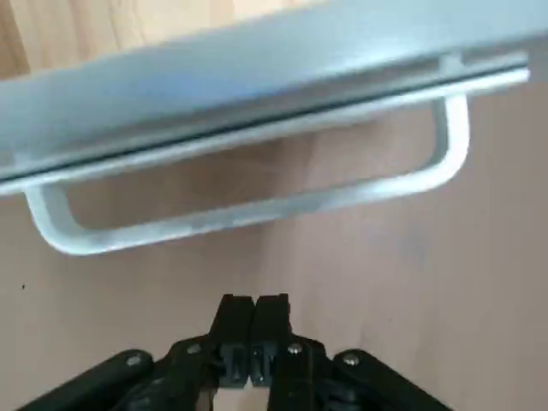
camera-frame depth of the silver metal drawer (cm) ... 6.9
